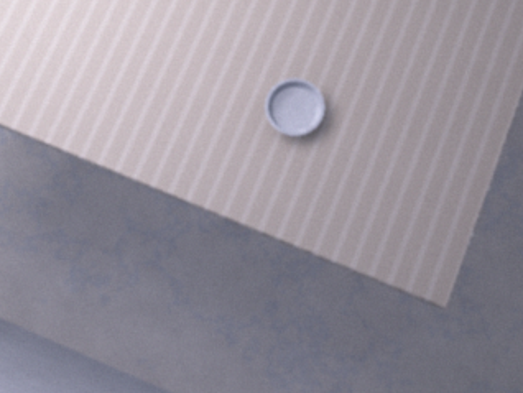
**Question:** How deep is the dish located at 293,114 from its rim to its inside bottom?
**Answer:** 0.5 inches

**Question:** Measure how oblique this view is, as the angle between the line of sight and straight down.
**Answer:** 9 degrees

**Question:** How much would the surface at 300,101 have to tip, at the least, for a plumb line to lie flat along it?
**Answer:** 90 degrees

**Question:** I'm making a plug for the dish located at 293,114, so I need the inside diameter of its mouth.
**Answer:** 3.0 inches

